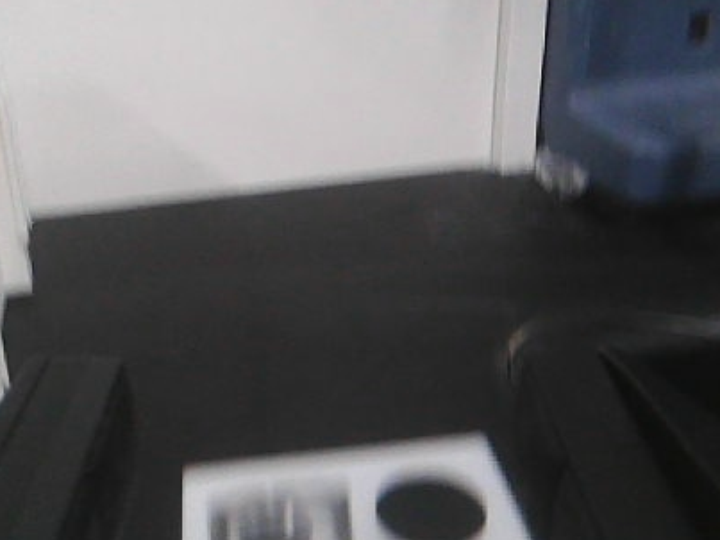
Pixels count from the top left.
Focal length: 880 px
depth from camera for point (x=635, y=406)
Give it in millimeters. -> It's roughly 97mm from the lens.
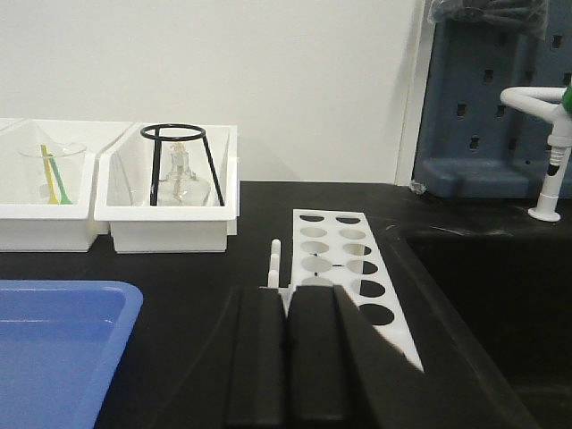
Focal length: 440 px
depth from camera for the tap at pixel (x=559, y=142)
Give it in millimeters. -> It's roughly 483mm from the lens.
